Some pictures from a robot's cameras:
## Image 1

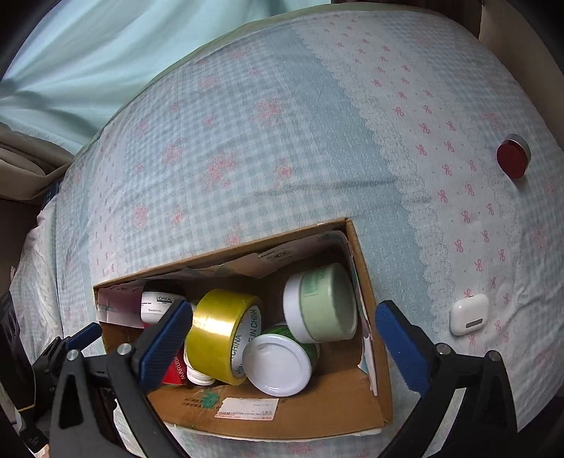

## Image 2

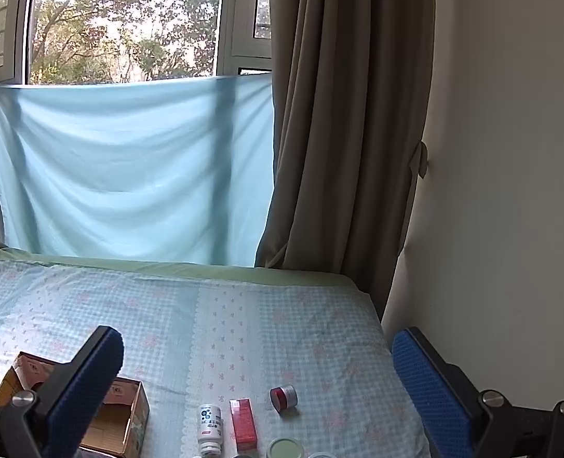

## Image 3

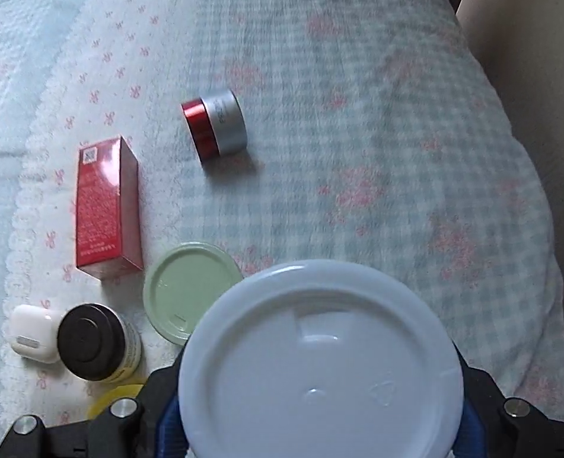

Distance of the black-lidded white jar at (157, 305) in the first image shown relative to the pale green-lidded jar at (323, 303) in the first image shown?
The black-lidded white jar at (157, 305) in the first image shown lies at a distance from the pale green-lidded jar at (323, 303) in the first image shown of about 184 mm.
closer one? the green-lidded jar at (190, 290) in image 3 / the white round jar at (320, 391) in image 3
The green-lidded jar at (190, 290) in image 3 and the white round jar at (320, 391) in image 3 differ in depth, and the closer of them is the white round jar.
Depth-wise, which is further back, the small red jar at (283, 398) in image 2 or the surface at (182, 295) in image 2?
Given the small red jar at (283, 398) in image 2 and the surface at (182, 295) in image 2, the farther one from the lens is the surface at (182, 295) in image 2.
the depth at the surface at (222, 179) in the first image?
The camera is separated from the surface at (222, 179) in the first image by 267 mm.
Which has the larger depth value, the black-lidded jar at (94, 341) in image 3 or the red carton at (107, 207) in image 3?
Of the black-lidded jar at (94, 341) in image 3 and the red carton at (107, 207) in image 3, the one farther from the camera is the red carton.
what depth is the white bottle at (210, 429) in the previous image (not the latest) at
From where the picture was taken, the white bottle at (210, 429) in the previous image (not the latest) is about 501 mm away.
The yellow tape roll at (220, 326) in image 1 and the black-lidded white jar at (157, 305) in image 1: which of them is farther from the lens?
When the yellow tape roll at (220, 326) in image 1 and the black-lidded white jar at (157, 305) in image 1 are compared by camera distance, the farther is the black-lidded white jar.
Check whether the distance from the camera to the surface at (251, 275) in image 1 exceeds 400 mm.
Nope.
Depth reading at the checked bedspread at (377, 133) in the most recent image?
The checked bedspread at (377, 133) in the most recent image appears at a camera distance of 305 mm.
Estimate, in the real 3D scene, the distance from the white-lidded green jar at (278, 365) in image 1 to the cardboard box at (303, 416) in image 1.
The white-lidded green jar at (278, 365) in image 1 and the cardboard box at (303, 416) in image 1 are 56 mm apart.
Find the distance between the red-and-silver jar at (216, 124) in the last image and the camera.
Measured from the camera, the red-and-silver jar at (216, 124) in the last image is 262 mm away.
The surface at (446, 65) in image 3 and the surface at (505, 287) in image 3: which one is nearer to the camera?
From the camera's viewpoint, the closer of the surface at (446, 65) in image 3 and the surface at (505, 287) in image 3 is the surface at (505, 287) in image 3.
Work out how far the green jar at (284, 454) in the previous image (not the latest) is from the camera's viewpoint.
Along the camera's viewing axis, the green jar at (284, 454) in the previous image (not the latest) is 475 mm out.
